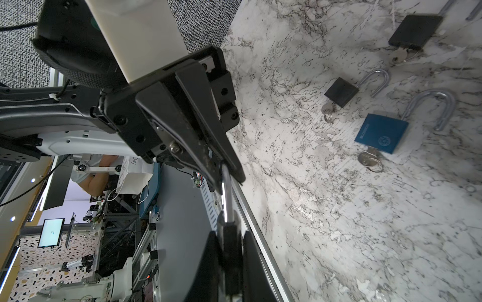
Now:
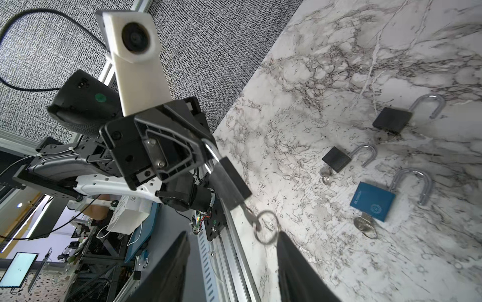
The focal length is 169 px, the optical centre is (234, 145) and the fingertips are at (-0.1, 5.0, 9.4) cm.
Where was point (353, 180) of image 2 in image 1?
[359, 113]
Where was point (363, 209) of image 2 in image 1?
[370, 143]
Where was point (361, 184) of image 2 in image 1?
[369, 117]
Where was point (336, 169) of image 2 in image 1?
[341, 104]
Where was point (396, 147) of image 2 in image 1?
[415, 67]
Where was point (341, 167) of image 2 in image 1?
[346, 101]
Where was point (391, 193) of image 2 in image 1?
[404, 121]
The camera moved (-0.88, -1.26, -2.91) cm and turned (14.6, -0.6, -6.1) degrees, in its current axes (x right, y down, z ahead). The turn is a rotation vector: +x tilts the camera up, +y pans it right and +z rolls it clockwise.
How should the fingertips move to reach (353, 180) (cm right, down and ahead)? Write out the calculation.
Match in image 1: (359, 113)
Lens distortion: small, but non-square pixels can throw off triangulation
Estimated depth ~ 24.7 cm
Right of the camera ~ 17.6 cm
Down from the camera ~ 4.9 cm
From the fingertips = (right, down, depth) - fingertips = (17.6, 4.9, 24.7) - (-0.1, 5.0, 9.4) = (17.7, -0.1, 15.3) cm
Would closing now pinch that exact spot? no
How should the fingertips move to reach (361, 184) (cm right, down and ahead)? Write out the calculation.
Match in image 1: (369, 117)
Lens distortion: small
With the camera's turn undone = (369, 117) rotated by (-14.6, 0.6, 6.1) degrees = (372, 175)
Shift in x = 372 - 361 = 11 px
Pixels from centre = 372 - 234 = 138 px
Depth = (focal length * move right - pixels from centre * move ahead) / shift = (169 * (-0.88) - 138 * (-2.91)) / 11 = (-148.72 - (-401.58)) / 11 = 252.86 / 11 = 23.0 cm
Right of the camera ~ 17.4 cm
Down from the camera ~ 5.1 cm
From the fingertips = (right, down, depth) - fingertips = (17.4, 5.1, 23.0) - (-0.1, 5.0, 9.4) = (17.5, 0.1, 13.6) cm
Would closing now pinch that exact spot? no
